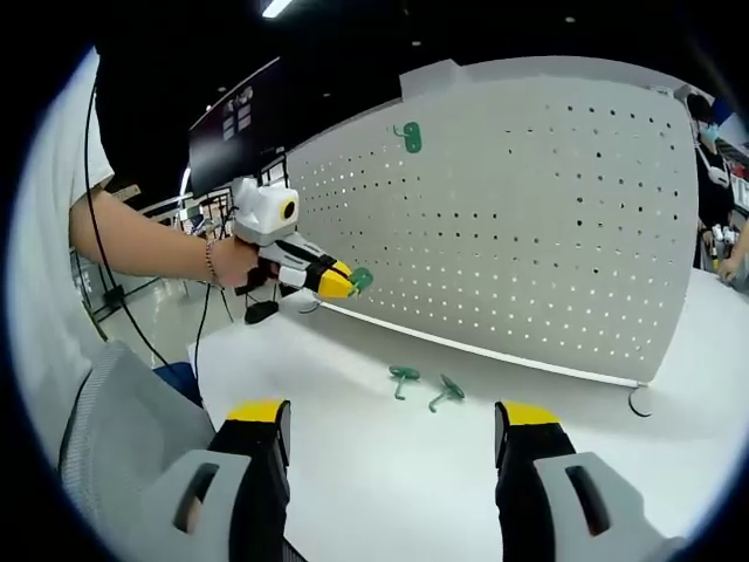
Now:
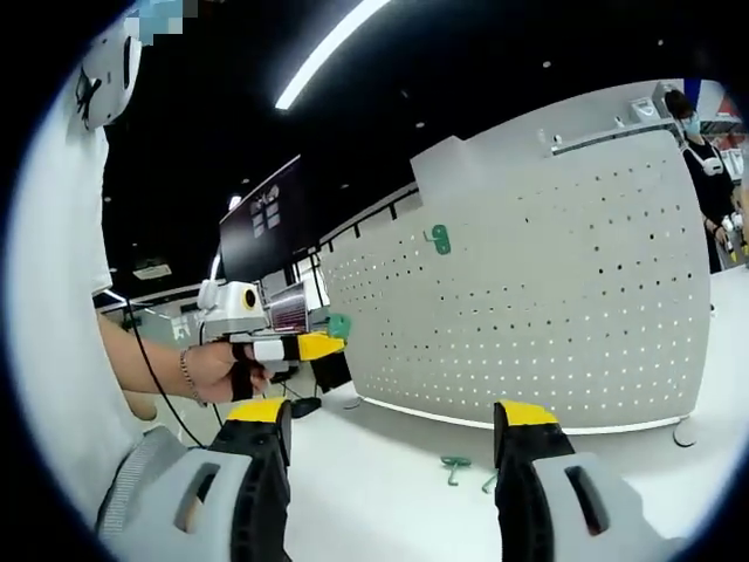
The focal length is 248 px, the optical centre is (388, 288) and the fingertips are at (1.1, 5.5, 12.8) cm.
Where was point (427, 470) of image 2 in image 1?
[376, 381]
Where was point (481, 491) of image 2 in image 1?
[428, 409]
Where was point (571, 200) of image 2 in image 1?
[561, 142]
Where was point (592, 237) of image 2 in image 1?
[577, 186]
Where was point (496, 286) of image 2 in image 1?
[466, 209]
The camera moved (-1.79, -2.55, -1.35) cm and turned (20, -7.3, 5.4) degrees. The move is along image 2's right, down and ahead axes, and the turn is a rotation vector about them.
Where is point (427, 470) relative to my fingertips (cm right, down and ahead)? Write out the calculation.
Match in image 1: (376, 381)
Lens distortion: too large to triangulate
Depth ≈ 28.4 cm
Right of the camera ≈ 5.6 cm
Down from the camera ≈ 26.2 cm
Offset = (right, down, depth) - fingertips = (5.6, 26.2, 28.4) - (1.1, 5.5, 12.8) = (4.5, 20.7, 15.6) cm
If I closed now, would that point be between the fingertips? no
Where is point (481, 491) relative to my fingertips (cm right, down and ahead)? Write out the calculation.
Match in image 1: (428, 409)
Lens distortion: too large to triangulate
Depth ≈ 21.2 cm
Right of the camera ≈ 11.4 cm
Down from the camera ≈ 25.0 cm
Offset = (right, down, depth) - fingertips = (11.4, 25.0, 21.2) - (1.1, 5.5, 12.8) = (10.3, 19.5, 8.4) cm
If I closed now, would that point be between the fingertips? no
